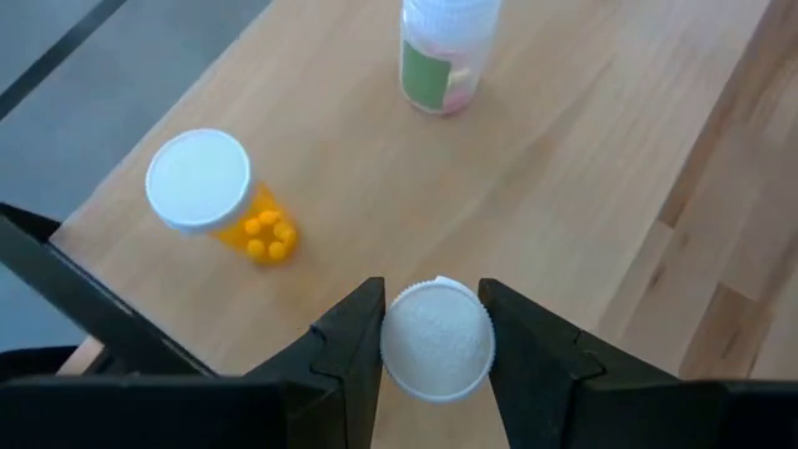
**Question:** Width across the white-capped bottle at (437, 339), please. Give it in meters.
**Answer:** 0.026 m wide.

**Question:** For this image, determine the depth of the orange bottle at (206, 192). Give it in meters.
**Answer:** 0.096 m from the camera.

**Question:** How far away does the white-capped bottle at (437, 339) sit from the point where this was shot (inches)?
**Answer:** It's about 3.4 in away.

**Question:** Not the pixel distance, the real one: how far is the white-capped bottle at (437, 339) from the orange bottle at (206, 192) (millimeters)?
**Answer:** Looks like 64 mm.

